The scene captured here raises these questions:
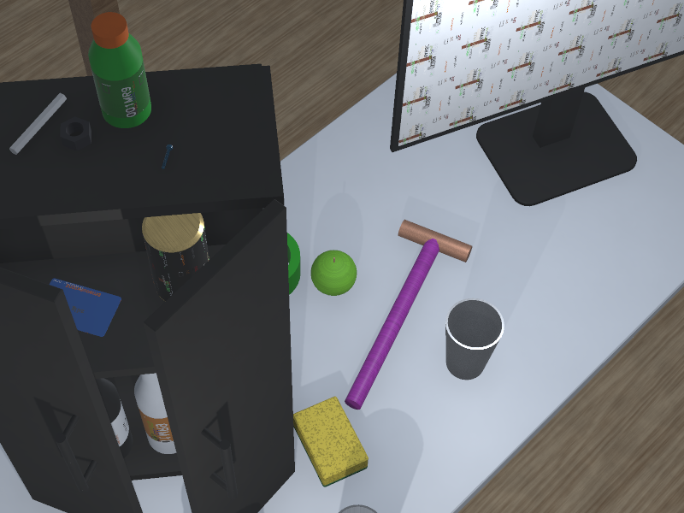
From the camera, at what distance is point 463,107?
1647mm

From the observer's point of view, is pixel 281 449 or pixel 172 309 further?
pixel 281 449

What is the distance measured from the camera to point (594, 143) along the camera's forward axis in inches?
73.10

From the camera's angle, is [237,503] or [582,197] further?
[582,197]

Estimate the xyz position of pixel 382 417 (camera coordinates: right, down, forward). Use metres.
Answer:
(0.056, 0.223, 1.606)

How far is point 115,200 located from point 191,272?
251 millimetres

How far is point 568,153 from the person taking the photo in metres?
1.844

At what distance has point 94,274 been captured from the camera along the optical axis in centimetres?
134.3

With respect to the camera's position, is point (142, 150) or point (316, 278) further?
point (316, 278)

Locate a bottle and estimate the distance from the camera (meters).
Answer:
(119, 72), 1.005 meters

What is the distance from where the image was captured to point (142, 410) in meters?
1.454

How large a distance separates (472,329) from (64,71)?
1857 mm

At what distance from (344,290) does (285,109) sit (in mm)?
1467

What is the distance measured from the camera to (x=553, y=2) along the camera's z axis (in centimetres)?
153.3

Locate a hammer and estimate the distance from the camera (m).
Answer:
(403, 302), 1.675 m

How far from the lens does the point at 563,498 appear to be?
2.512 meters

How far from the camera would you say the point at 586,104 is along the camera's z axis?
6.229ft

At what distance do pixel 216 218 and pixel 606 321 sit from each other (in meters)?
0.663

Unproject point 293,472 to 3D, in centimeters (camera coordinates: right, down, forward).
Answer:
(-6.5, 28.9, 155.4)
